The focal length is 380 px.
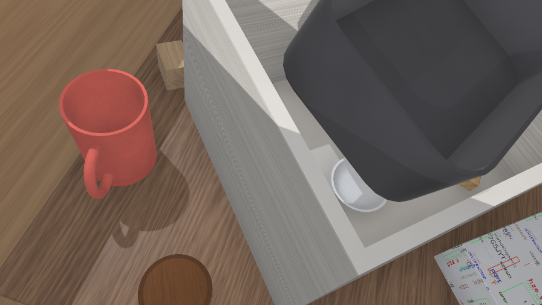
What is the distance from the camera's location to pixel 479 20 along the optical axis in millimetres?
442

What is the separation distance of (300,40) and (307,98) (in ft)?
0.149

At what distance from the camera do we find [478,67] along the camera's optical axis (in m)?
0.410

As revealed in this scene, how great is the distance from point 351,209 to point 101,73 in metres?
0.326

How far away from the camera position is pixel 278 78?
0.552 metres

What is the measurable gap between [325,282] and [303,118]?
0.303 meters

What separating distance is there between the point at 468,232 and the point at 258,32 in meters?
0.370

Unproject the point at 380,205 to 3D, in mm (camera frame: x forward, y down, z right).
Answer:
(469, 65, 135)

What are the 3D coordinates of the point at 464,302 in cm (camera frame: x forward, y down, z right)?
(43.8, 17.2, 22.3)

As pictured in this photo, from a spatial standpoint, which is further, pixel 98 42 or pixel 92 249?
pixel 98 42

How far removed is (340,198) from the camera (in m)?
0.464

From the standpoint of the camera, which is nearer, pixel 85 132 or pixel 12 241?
pixel 85 132

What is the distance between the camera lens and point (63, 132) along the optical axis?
48.4 centimetres

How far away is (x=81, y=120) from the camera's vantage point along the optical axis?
0.409 m

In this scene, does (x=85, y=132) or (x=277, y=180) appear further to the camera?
(x=85, y=132)

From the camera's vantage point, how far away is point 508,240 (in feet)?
1.423

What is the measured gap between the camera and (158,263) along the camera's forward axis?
282mm
